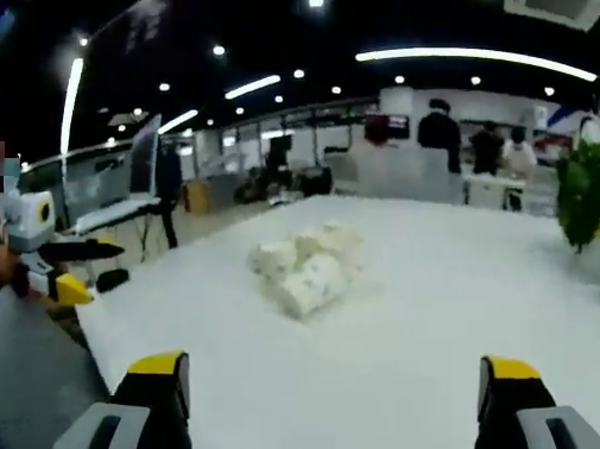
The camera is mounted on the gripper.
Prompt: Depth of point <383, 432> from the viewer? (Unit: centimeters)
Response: The camera is 14.5cm from point <383, 432>.

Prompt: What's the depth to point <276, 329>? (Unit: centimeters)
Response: Around 30.5cm.

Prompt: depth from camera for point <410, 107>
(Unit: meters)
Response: It's 4.507m away.

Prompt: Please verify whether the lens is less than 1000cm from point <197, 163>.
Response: yes

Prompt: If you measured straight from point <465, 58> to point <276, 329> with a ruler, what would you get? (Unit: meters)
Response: Roughly 5.176m in a straight line.

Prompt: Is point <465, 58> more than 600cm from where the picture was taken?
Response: no

